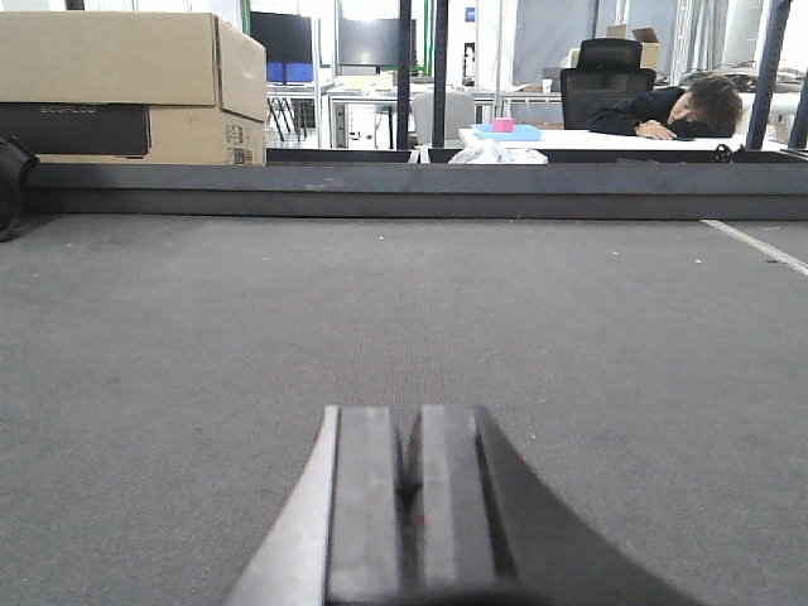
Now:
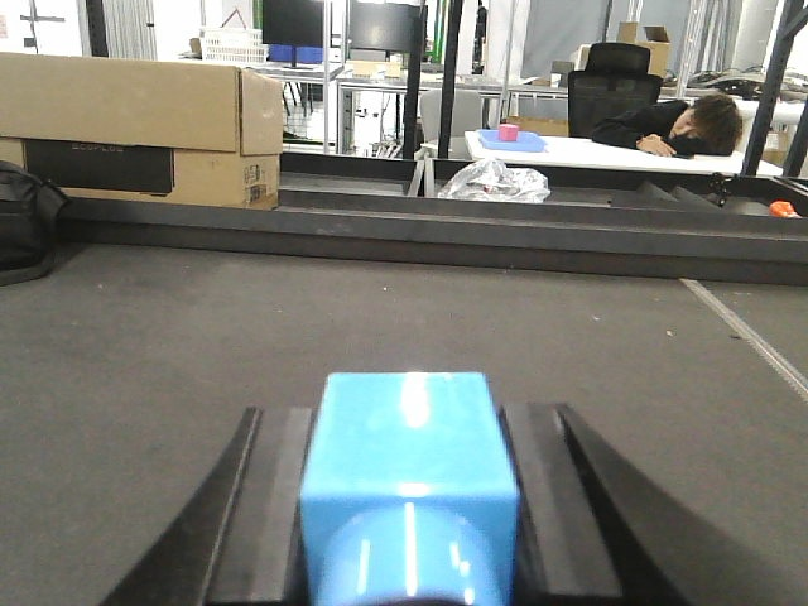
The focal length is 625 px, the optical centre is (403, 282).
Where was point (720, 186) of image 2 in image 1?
[726, 157]
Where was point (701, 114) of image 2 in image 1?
[699, 96]
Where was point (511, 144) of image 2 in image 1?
[507, 134]
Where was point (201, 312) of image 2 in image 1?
[178, 262]
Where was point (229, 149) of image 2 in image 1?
[207, 103]
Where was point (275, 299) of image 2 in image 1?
[261, 250]
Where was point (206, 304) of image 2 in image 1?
[184, 256]
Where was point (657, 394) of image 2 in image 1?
[694, 311]
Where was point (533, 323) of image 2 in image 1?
[546, 259]
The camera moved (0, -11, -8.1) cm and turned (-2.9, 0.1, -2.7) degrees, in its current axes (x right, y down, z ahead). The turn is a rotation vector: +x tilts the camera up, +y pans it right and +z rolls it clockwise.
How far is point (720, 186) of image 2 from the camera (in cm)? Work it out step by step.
In image 1: (726, 157)
Lens distortion: small
Without the rotation = (726, 157) rotated by (2.9, -0.1, 2.7) degrees = (734, 139)
Parallax in y = 139 − 186 = -47 px
Pixels from centre = 139 − 282 = -143 px
Depth = (focal length × move down − pixels from centre × move ahead) ÷ parallax = (625 × (-11) − (-143) × (-8.1)) ÷ (-47) = (-6875 − 1158.3) ÷ (-47) = -8033.3 ÷ (-47) = 170.9 cm
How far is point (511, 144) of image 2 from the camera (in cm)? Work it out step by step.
In image 1: (507, 134)
Lens distortion: small
Without the rotation = (507, 134) rotated by (2.9, -0.1, 2.7) degrees = (515, 105)
Parallax in y = 105 − 144 = -39 px
Pixels from centre = 105 − 282 = -177 px
Depth = (focal length × move down − pixels from centre × move ahead) ÷ parallax = (625 × (-11) − (-177) × (-8.1)) ÷ (-39) = (-6875 − 1433.7) ÷ (-39) = -8308.7 ÷ (-39) = 213.0 cm
